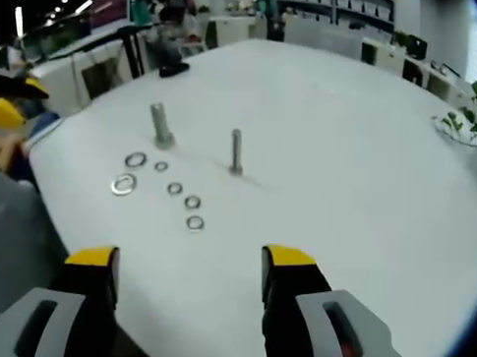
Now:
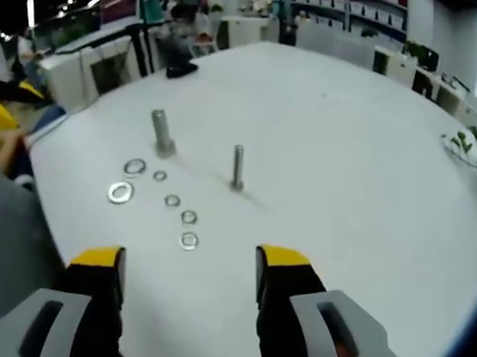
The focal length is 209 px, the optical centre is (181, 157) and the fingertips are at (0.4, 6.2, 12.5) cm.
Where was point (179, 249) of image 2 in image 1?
[185, 232]
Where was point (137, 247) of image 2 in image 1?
[141, 237]
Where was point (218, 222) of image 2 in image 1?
[221, 206]
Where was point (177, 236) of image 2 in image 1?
[182, 220]
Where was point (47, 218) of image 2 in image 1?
[50, 214]
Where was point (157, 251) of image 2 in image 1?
[162, 239]
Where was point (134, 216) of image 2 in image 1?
[138, 206]
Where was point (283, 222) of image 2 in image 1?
[284, 203]
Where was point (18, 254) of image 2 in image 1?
[22, 251]
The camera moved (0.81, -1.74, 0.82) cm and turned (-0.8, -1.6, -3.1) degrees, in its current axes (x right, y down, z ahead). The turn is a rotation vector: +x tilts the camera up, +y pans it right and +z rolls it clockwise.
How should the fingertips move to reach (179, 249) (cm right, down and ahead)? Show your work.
Match in image 1: (185, 232)
Lens distortion: too large to triangulate
Depth ≈ 19.2 cm
Right of the camera ≈ -0.3 cm
Down from the camera ≈ 9.0 cm
Offset = (right, down, depth) − fingertips = (-0.3, 9.0, 19.2) − (0.4, 6.2, 12.5) = (-0.7, 2.8, 6.7) cm
Between the fingers? no
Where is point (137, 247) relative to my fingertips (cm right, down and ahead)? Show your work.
Match in image 1: (141, 237)
Lens distortion: too large to triangulate
Depth ≈ 19.9 cm
Right of the camera ≈ -4.6 cm
Down from the camera ≈ 9.3 cm
Offset = (right, down, depth) − fingertips = (-4.6, 9.3, 19.9) − (0.4, 6.2, 12.5) = (-5.0, 3.1, 7.4) cm
Between the fingers? no
